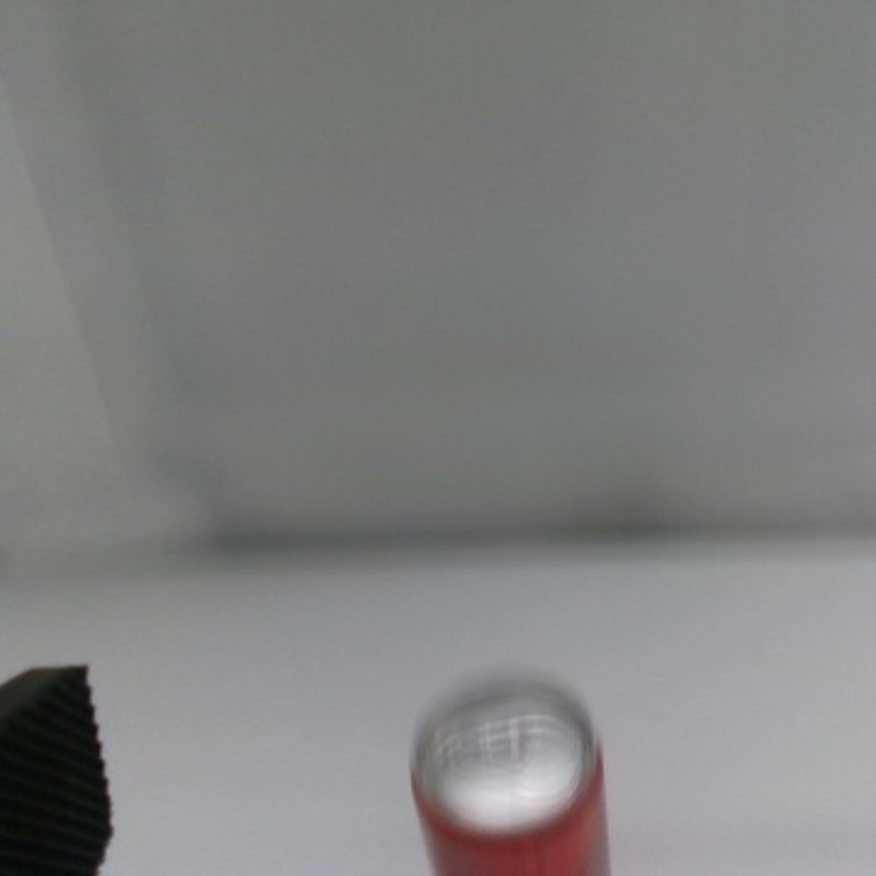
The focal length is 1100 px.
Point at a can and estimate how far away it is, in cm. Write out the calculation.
Pixel: (509, 792)
Edge pixels: (412, 775), (602, 775)
Apparent span = 602 - 412 = 190 px
True span ~ 5.5 cm
Distance = focal length * true span / apparent span = 1100 * 5.5 / 190 = 31.8 cm
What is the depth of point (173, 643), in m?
0.581
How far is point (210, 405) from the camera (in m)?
0.599
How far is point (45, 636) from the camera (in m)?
0.591
